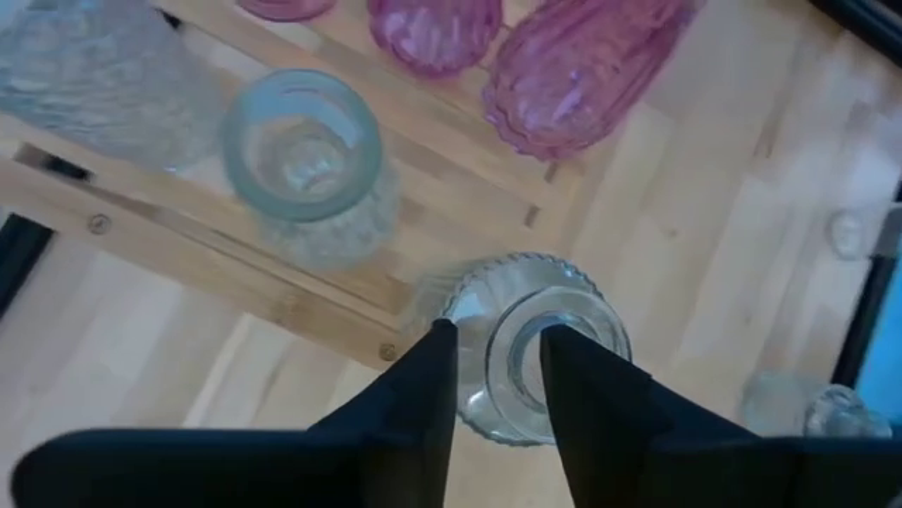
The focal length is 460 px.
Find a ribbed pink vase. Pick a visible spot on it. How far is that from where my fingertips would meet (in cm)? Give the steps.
Where the fingertips would meet: pixel (497, 338), depth ≈ 11.0 cm
Ribbed pink vase: pixel (437, 34), depth ≈ 18.7 cm
Ahead = object depth - fingertip depth = 18.7 - 11.0 = 7.7 cm
Right of the fingertips ≈ -1.7 cm
Down from the fingertips ≈ -11.1 cm
Straight-line distance = √(ahead² + right² + down²) = √(7.7² + (-1.7)² + (-11.1)²) = 13.6 cm
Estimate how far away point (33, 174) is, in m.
0.194
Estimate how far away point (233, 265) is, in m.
0.209
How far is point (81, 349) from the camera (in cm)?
33.8
